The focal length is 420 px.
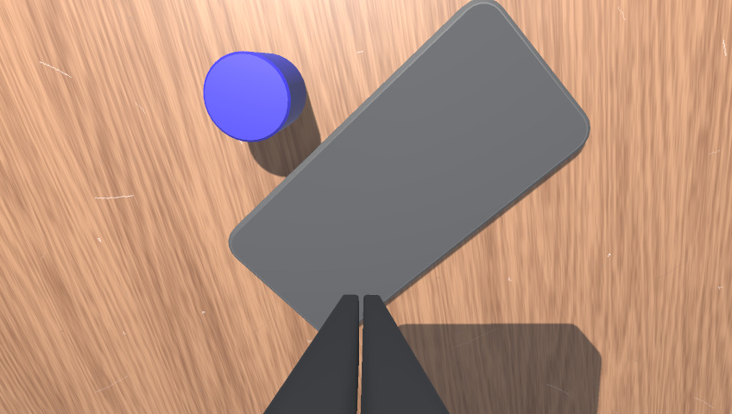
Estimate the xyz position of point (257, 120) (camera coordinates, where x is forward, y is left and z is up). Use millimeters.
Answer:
(137, 35, 28)

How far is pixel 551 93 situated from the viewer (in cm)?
15.0

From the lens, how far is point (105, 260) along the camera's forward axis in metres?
0.190

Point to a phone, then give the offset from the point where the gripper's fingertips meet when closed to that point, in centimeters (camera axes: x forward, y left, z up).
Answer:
[414,167], offset (7.1, -2.0, 4.1)

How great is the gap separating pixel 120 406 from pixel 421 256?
7.02 inches

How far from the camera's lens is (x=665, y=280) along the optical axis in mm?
181

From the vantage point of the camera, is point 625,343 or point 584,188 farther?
point 625,343

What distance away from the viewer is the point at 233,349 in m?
0.203

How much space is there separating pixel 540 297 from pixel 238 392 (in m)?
0.154

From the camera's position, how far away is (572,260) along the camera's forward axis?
0.589ft

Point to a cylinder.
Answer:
(253,95)

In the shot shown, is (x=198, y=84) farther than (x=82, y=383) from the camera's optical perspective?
No

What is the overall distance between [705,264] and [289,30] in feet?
0.642

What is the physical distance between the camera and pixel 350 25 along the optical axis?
0.502 ft

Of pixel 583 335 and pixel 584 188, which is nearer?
pixel 584 188

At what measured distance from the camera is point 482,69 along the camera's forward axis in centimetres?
14.8

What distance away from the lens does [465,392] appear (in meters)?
0.205

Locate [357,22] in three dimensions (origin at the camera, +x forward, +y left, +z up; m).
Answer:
(0.153, 0.003, 0.067)

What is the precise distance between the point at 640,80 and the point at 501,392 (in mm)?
151
